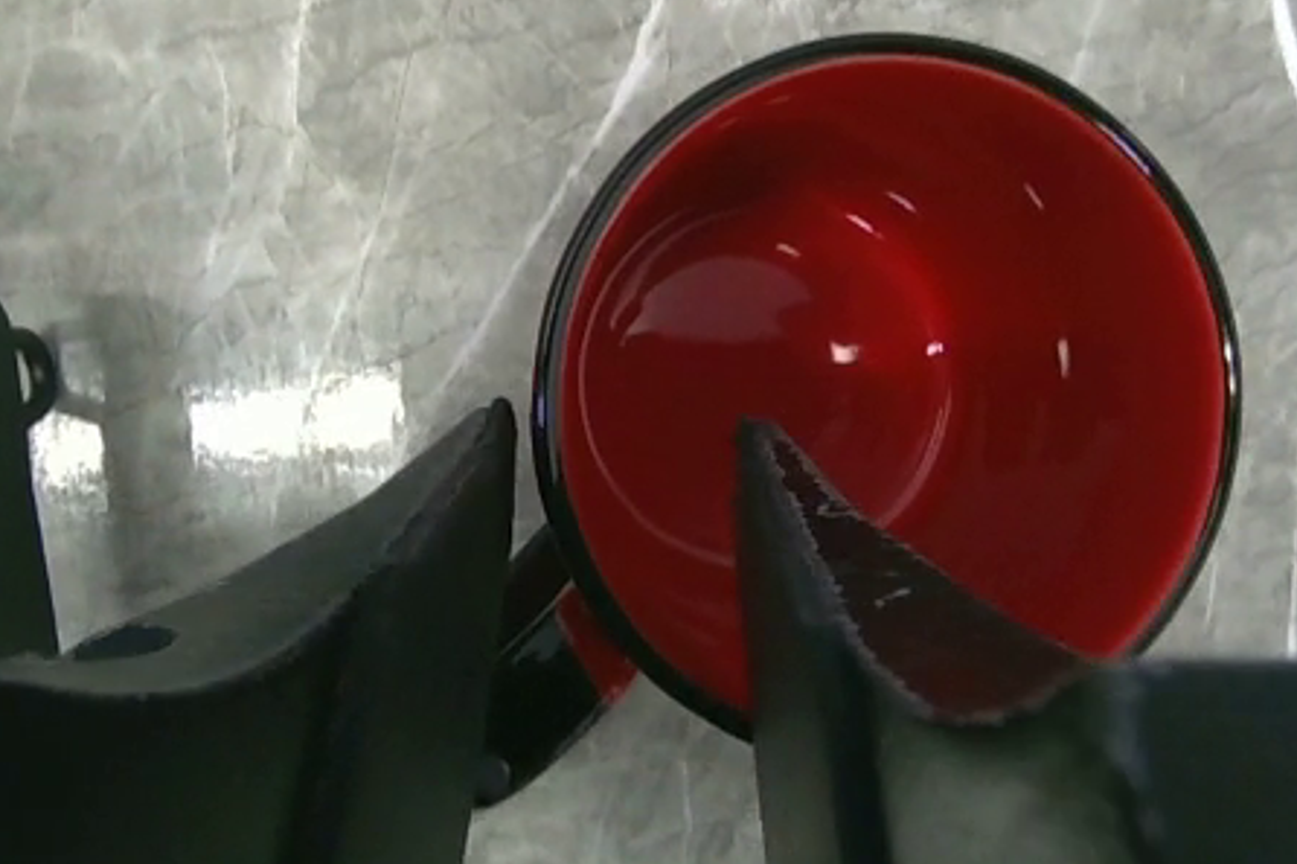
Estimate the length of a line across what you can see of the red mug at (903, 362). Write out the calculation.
Actual size ≈ 8.7 cm
Edge pixels: (535, 446), (1221, 290)
Apparent size = sqrt((1221 - 535)^2 + (446 - 290)^2) = 704 px
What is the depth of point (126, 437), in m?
0.206
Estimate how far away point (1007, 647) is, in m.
0.076
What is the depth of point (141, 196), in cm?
20.8
